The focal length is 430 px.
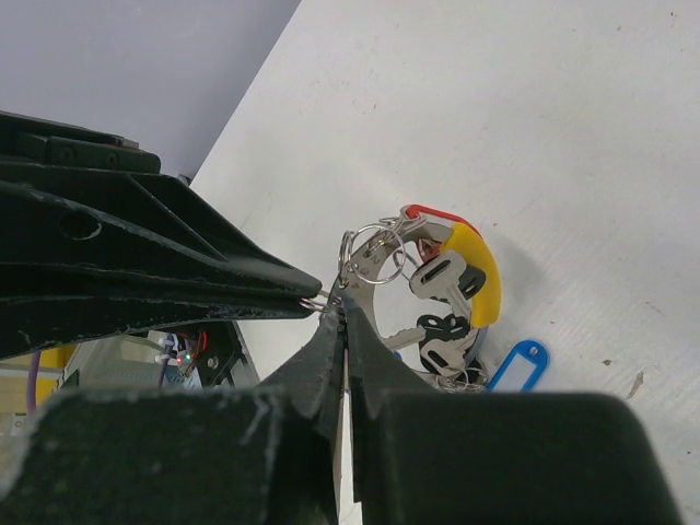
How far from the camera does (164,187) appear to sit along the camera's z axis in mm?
165

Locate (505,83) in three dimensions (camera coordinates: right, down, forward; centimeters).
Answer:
(11.6, -13.7, 31.8)

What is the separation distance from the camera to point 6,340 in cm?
10.9

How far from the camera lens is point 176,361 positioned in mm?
551

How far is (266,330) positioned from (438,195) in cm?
22.3

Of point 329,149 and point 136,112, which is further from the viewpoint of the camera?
point 136,112

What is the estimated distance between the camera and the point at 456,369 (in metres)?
0.236

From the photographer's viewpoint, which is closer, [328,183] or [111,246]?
[111,246]

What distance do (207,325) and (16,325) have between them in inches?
16.27

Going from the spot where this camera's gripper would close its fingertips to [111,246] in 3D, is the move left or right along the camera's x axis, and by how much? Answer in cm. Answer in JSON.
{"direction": "left", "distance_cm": 6.5}

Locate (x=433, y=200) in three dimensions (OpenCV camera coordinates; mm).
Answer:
(64, -51, 335)

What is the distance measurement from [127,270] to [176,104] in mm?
632

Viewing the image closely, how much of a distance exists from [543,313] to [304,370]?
0.206 metres

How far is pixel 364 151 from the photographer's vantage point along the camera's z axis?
1.341ft

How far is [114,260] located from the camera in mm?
118

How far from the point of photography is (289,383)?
8.1 cm

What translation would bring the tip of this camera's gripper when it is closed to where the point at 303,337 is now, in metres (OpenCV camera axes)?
(-0.043, 0.049, 0.245)

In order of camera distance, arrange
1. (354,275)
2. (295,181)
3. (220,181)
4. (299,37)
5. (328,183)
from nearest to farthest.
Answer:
(354,275) → (328,183) → (295,181) → (299,37) → (220,181)

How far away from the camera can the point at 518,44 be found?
32.0 centimetres

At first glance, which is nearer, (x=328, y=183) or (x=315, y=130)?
(x=328, y=183)

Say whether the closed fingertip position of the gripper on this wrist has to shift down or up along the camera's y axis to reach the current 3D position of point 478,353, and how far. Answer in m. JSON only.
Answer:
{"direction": "down", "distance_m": 0.039}

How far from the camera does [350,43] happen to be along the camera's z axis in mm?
479

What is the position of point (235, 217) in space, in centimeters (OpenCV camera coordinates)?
(-15.0, -6.3, 55.2)

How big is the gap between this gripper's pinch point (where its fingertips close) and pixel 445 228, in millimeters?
74

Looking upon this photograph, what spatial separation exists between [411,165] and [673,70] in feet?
0.594

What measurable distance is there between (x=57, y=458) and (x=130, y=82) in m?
0.716

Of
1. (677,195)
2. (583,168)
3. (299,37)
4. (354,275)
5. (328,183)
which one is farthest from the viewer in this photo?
(299,37)
